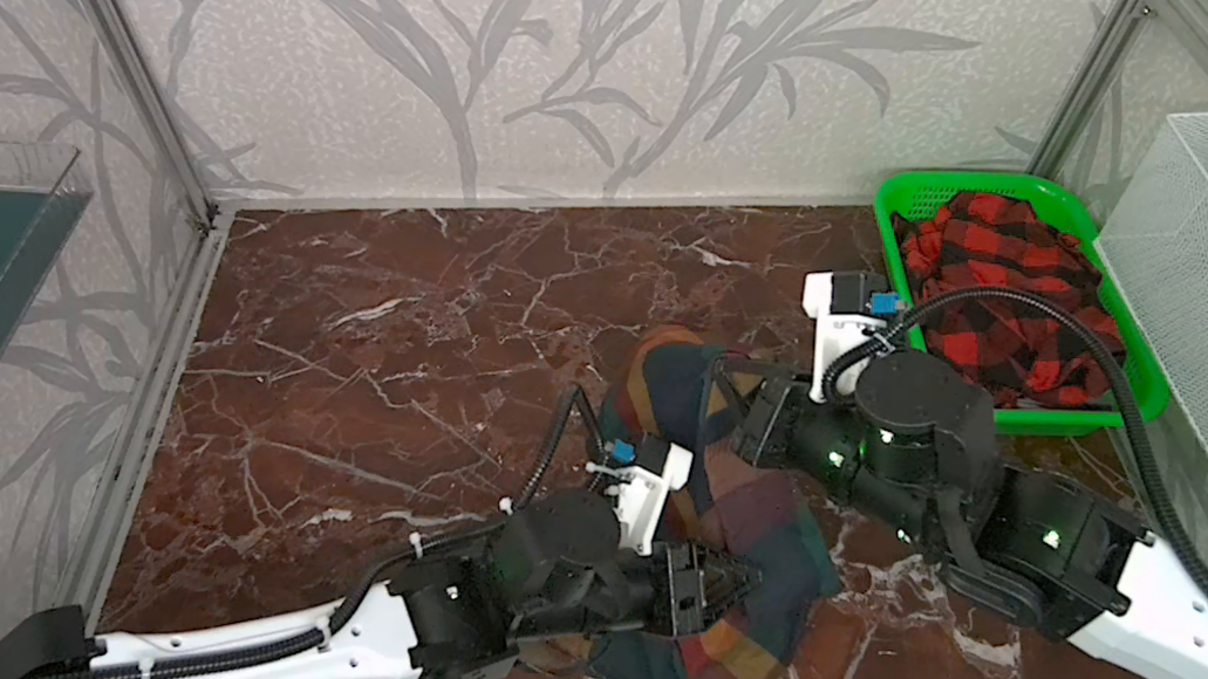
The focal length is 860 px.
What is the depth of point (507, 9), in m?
1.051
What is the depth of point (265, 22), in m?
1.060
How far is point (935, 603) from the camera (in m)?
0.885
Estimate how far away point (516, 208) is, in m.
1.246
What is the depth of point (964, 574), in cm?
49.3
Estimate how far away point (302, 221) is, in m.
1.244
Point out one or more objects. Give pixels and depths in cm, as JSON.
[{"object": "aluminium frame bars", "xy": [1173, 9], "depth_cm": 97.0}, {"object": "red black plaid shirt", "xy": [953, 247], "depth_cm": 110.4}]
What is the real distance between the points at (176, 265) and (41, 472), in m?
0.385
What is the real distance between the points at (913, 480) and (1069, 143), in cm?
87.3
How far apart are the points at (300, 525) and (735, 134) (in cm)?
75.4
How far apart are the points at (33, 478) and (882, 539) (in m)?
0.911
